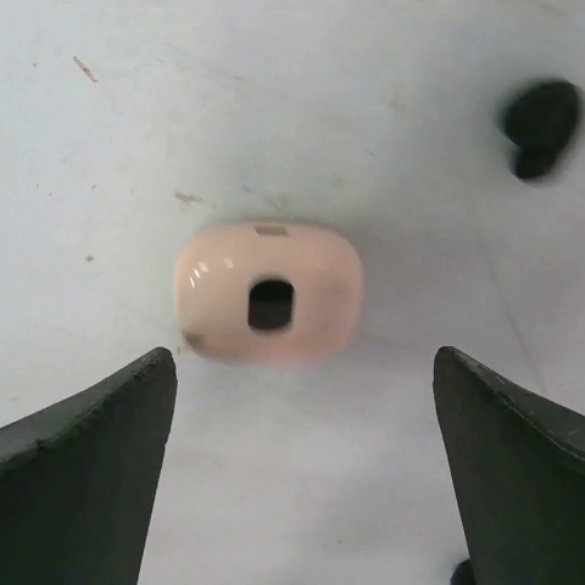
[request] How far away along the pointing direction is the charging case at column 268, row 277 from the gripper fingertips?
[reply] about 1.0 cm
